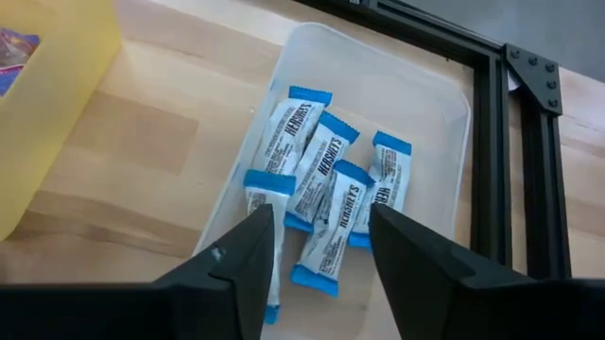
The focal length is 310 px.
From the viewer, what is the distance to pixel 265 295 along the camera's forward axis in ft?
0.283

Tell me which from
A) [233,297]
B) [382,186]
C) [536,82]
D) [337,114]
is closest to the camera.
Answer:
[233,297]

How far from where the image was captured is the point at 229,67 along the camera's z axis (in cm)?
24.6

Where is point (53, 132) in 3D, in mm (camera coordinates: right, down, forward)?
(-150, -22, 184)

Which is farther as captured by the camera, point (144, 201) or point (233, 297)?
point (144, 201)

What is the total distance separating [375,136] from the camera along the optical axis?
0.236m

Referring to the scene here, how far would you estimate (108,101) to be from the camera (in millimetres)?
217

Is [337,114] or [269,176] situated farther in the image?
[337,114]

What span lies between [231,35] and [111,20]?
87mm

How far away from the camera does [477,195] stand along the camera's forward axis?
25.5 centimetres

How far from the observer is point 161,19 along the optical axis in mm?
246

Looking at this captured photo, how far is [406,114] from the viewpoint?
26.7 centimetres

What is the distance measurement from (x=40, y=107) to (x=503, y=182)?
32.2 centimetres

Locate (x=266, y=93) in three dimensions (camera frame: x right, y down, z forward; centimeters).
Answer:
(-2.8, -5.9, 24.1)

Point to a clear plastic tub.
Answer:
[444,123]

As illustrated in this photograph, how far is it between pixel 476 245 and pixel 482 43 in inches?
7.52

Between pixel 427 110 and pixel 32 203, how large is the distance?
300mm

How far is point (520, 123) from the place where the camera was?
297 millimetres
